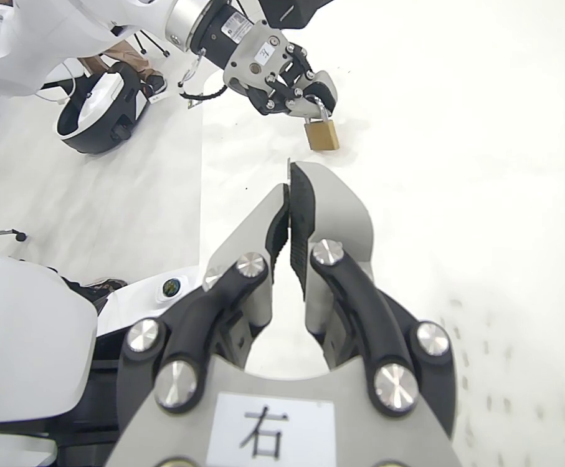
In camera coordinates, the spot at pixel <326, 17> has a depth of 0.461 meters.
Comparing the spot at pixel <457, 451> and the spot at pixel <378, 197>, the more distant object is the spot at pixel <378, 197>.
Along the camera's viewing axis, the spot at pixel <91, 12> is 0.245 meters out.
By my estimate, the spot at pixel <80, 322> is 0.420 meters from the camera.
